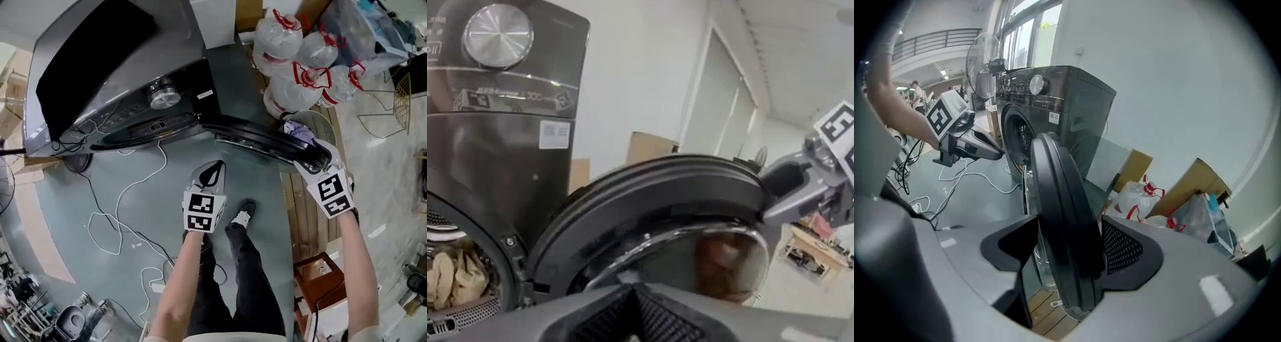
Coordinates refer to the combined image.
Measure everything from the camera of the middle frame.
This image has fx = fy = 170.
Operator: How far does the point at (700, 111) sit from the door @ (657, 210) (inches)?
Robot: 88.6 in
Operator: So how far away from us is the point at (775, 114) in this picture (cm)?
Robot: 427.0 cm
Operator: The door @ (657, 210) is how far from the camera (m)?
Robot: 0.159 m
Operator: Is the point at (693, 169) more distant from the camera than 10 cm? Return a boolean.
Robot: true
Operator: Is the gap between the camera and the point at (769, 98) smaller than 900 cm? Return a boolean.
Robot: true
